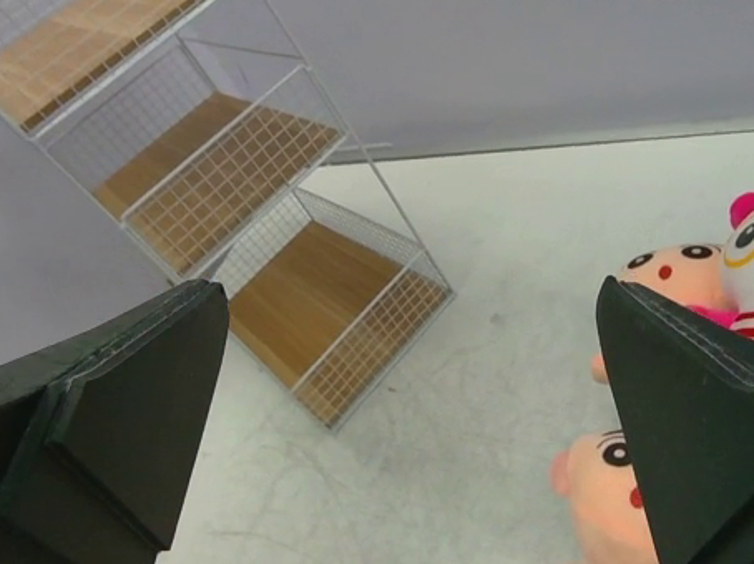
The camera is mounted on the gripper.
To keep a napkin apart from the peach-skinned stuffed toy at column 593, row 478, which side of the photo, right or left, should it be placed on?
left
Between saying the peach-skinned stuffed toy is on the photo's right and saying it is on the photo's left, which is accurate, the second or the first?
the first
